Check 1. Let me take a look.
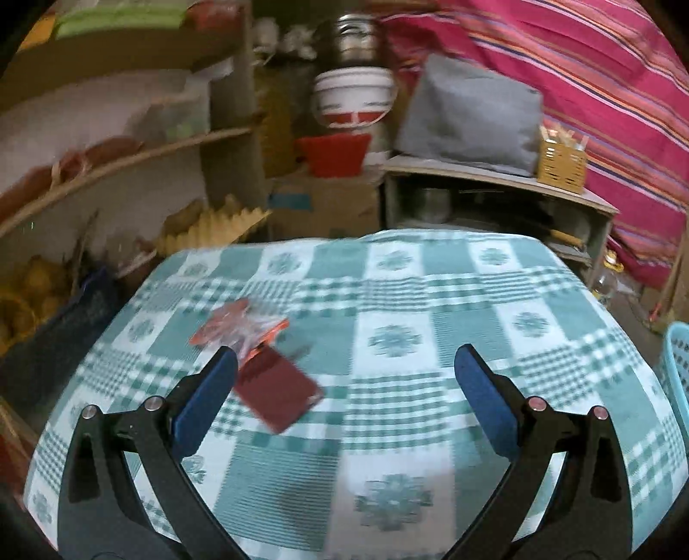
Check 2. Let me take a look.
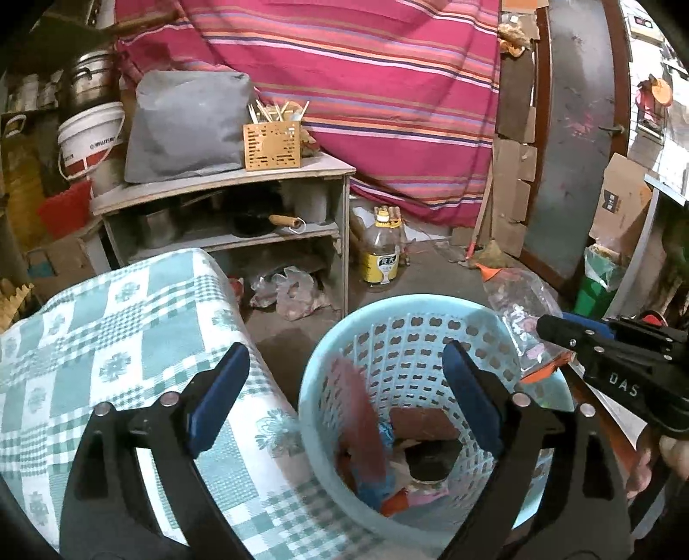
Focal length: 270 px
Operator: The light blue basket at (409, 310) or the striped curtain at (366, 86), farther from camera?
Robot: The striped curtain, I'd say.
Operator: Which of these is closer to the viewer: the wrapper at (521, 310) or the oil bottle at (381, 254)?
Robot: It's the wrapper.
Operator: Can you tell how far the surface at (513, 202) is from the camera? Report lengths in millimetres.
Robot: Looks like 1329 millimeters.
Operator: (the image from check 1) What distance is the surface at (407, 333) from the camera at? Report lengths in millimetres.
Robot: Maybe 256 millimeters.
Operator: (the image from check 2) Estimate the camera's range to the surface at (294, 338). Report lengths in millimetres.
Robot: The surface at (294, 338) sits about 894 millimeters away.
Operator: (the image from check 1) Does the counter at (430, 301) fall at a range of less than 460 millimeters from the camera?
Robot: yes
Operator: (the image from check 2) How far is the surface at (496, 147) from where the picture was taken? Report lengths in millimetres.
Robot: 1246 millimeters.
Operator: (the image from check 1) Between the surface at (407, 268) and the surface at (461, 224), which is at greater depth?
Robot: It's the surface at (461, 224).
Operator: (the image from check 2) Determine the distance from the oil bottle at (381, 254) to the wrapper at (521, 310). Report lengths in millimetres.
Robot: Just about 907 millimeters.
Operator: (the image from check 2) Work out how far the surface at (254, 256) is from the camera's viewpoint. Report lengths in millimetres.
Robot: Close to 976 millimeters.
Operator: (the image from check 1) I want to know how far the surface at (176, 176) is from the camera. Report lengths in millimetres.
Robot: Depth: 687 millimeters.
